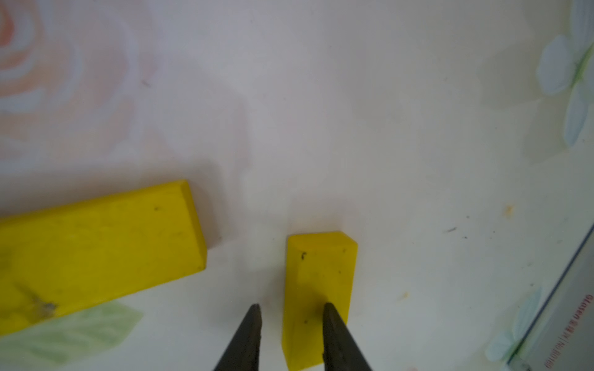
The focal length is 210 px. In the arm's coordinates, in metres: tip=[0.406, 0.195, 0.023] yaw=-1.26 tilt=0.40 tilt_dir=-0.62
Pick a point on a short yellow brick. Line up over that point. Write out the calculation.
Short yellow brick: at (318, 282)
Where the gripper would land: (292, 312)
Offset right in the picture ≈ 0.010 m
Offset up in the picture ≈ 0.015 m
Picture right, in the arm's axes = (cos(yaw), sin(yaw)) = (cos(-1.26), sin(-1.26)) = (0.306, -0.952)
Picture up, in the arm's axes = (-sin(yaw), cos(yaw)) = (0.952, 0.306)
Move = offset right × picture right + offset up × picture up = 0.010 × (0.306, -0.952) + 0.015 × (0.952, 0.306) = (0.017, -0.005) m
Target = tip + move = (0.406, 0.195) + (0.017, -0.005) = (0.423, 0.190) m
Length of the move = √(0.017² + (-0.005)²) = 0.018 m
Lined up to begin with (within 0.02 m)? 0.018 < 0.02, so yes
